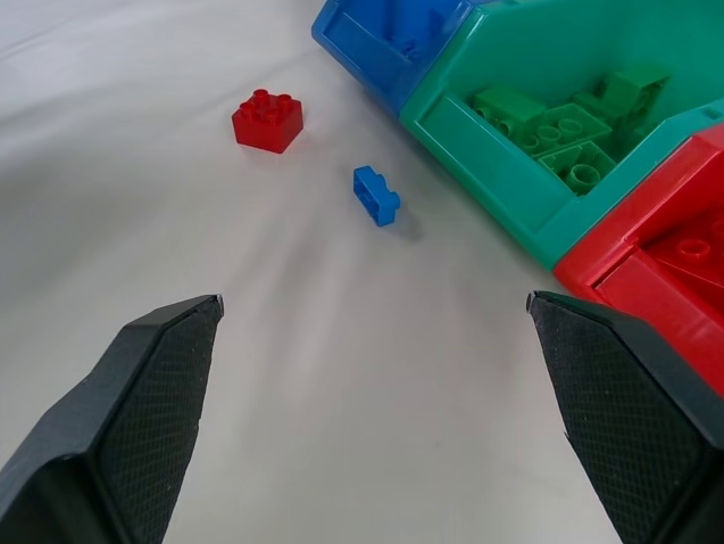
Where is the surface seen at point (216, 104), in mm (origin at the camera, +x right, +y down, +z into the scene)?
(-97, -112, 297)

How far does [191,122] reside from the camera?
28.3cm

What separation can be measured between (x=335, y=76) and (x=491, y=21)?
13.9 centimetres

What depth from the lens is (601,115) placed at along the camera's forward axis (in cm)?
26.2

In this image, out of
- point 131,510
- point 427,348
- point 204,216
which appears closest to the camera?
point 131,510

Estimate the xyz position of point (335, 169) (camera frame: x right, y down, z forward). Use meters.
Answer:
(-0.015, -0.059, 0.255)

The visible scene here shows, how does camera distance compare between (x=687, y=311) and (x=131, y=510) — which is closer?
(x=131, y=510)

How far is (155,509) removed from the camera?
2.63 inches

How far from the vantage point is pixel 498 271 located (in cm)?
20.7

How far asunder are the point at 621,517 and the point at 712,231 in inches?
5.29

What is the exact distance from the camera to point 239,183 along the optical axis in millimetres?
246

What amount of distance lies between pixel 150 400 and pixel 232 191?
0.19 metres

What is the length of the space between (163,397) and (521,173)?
0.563ft

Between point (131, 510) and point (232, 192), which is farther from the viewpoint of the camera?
point (232, 192)

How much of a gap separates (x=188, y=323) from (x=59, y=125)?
0.900 feet

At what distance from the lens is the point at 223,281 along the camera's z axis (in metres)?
0.20

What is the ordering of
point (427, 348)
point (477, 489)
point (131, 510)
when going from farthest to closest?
point (427, 348) > point (477, 489) > point (131, 510)

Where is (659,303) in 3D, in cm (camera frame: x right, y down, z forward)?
(10.3, 1.1, 15.5)

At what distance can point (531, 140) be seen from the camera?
0.23m

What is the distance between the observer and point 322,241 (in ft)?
0.72

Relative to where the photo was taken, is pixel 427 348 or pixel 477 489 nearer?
pixel 477 489

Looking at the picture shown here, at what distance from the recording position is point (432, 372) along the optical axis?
0.575 feet

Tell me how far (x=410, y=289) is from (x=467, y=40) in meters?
0.12
